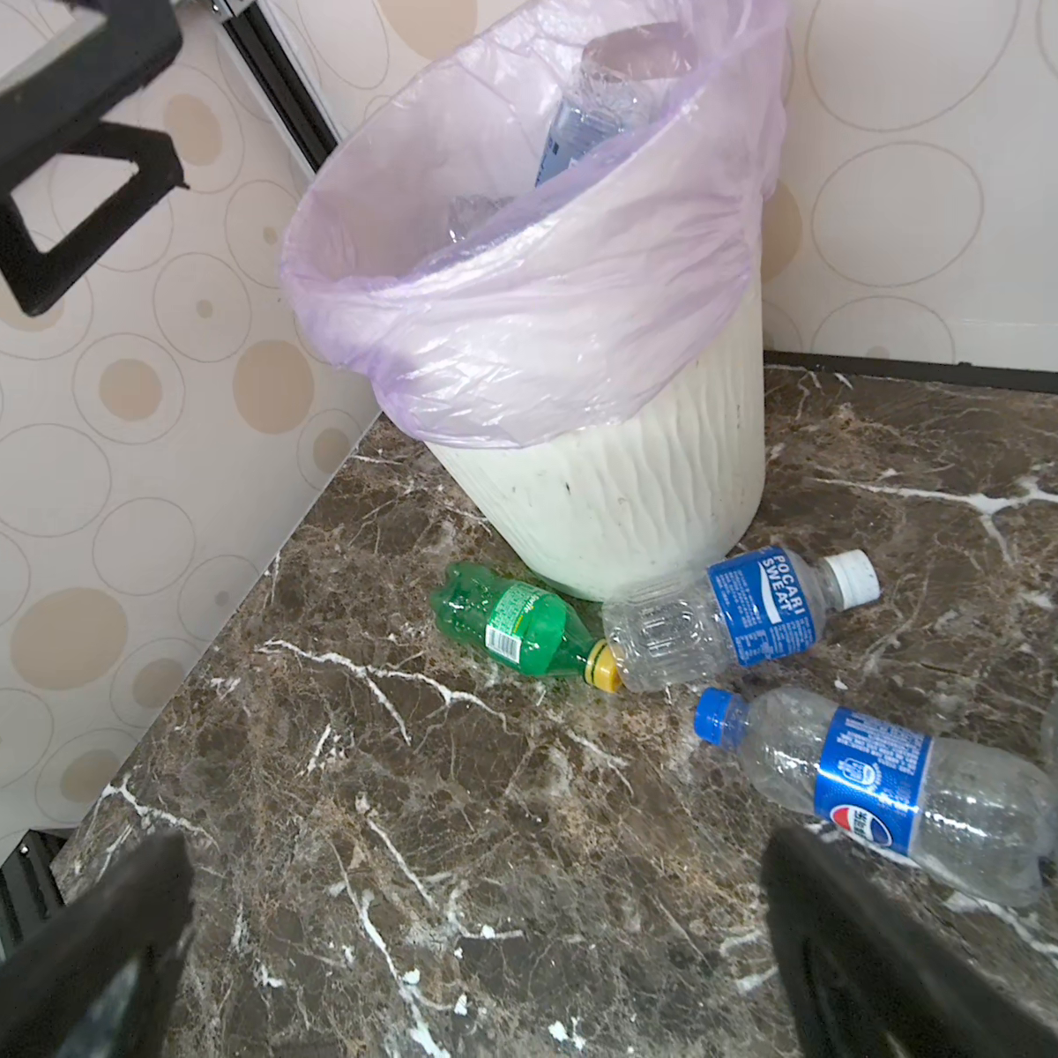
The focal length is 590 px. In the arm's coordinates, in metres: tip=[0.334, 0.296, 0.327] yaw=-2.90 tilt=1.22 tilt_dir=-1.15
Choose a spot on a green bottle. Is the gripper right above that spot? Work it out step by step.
Green bottle: at (512, 622)
Where the gripper would land: (737, 1003)
Gap right in the image ≈ -0.089 m
Gap up in the image ≈ 0.204 m
Image right, in the arm's axes = (cos(yaw), sin(yaw)) = (cos(-2.90), sin(-2.90)) = (-0.971, -0.239)
Image up, in the arm's axes = (-sin(yaw), cos(yaw)) = (0.239, -0.971)
Move = gap right × image right + gap up × image up = -0.089 × (-0.971, -0.239) + 0.204 × (0.239, -0.971) = (0.135, -0.177) m
New position = tip + move = (0.334, 0.296) + (0.135, -0.177) = (0.469, 0.119) m
Distance to move = √(0.135² + (-0.177)²) = 0.223 m
Lined up (within 0.02 m)? 0.223 ≥ 0.02, so no
